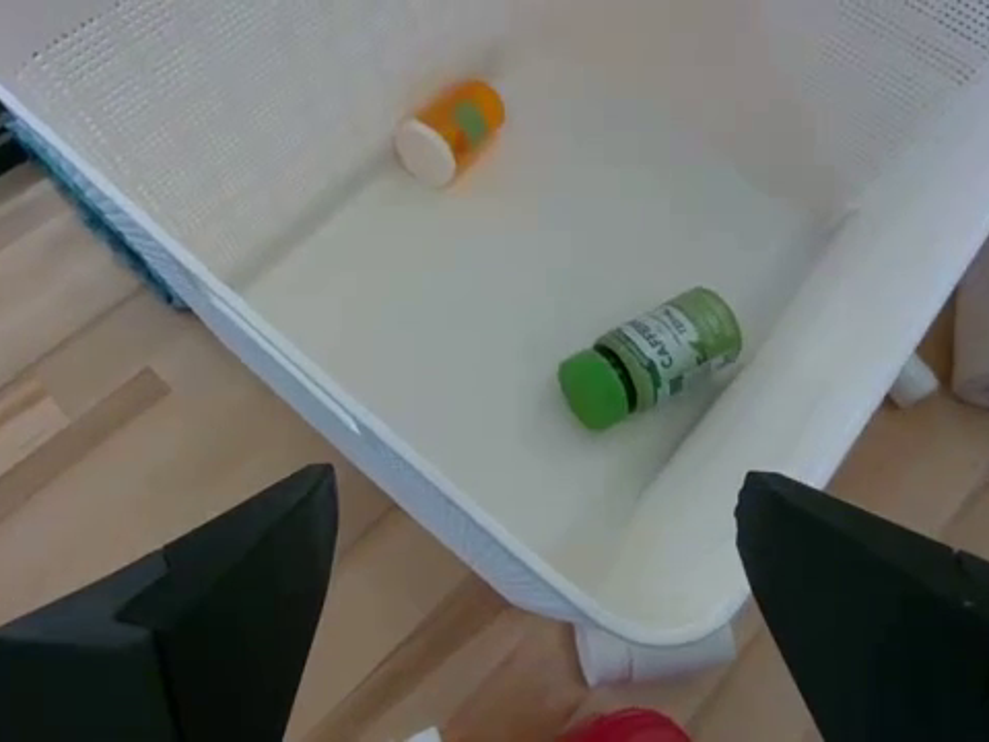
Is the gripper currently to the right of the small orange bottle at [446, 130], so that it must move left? Yes.
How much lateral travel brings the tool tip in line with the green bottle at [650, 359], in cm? My estimate is 8.2 centimetres to the right.
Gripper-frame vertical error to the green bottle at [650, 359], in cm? Move 5.9 centimetres down.
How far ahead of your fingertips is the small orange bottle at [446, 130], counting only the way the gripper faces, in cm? Approx. 35.8 centimetres.
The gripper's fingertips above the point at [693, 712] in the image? Yes.
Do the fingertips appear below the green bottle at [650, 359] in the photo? Yes.
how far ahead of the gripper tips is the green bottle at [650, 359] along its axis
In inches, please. 9.7 inches in the pointing direction.
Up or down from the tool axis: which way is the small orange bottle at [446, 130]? The gripper should go up.
